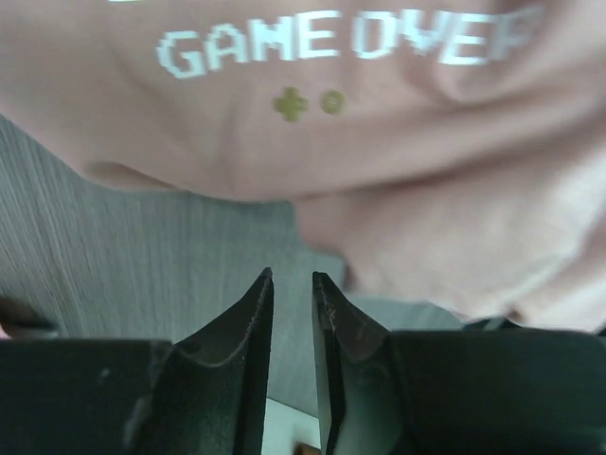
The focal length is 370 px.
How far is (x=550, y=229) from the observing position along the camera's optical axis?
0.12m

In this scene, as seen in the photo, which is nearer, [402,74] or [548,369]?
[548,369]

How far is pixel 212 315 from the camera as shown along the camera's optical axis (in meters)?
0.21

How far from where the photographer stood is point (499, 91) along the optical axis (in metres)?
0.11

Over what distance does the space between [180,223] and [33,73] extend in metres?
0.08

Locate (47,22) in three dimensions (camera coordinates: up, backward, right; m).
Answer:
(0.056, -0.100, -0.069)

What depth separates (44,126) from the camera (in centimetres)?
12.0

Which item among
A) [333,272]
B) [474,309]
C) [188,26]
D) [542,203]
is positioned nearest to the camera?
[188,26]

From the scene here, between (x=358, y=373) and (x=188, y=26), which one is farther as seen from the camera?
(x=188, y=26)

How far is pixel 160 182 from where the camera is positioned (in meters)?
0.13

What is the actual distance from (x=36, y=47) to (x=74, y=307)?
0.15 metres

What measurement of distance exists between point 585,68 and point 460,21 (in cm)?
3.8

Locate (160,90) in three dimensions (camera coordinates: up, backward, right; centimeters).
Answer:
(4.2, -11.1, -4.3)

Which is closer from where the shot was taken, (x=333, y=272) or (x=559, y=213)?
(x=559, y=213)

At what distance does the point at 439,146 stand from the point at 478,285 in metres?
0.06

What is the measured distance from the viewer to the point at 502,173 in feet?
0.40

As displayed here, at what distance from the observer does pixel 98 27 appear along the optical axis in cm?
10.0

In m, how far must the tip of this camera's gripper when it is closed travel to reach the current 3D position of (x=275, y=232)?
0.03

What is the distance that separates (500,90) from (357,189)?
0.172 ft

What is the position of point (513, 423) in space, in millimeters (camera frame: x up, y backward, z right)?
(-15, -29, 17)

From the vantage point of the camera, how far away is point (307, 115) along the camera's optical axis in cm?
11.6

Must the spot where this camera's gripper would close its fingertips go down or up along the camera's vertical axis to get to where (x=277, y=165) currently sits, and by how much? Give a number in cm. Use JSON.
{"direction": "up", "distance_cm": 3.9}

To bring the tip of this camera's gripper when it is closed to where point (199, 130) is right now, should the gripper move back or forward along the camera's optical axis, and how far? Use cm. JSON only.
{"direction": "back", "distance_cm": 3.1}

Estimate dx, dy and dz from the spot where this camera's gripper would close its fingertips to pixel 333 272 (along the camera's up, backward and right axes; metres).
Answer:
(-0.004, -0.041, 0.019)

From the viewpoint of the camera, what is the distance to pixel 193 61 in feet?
0.35

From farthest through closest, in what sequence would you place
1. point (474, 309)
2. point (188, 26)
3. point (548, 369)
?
point (474, 309)
point (188, 26)
point (548, 369)
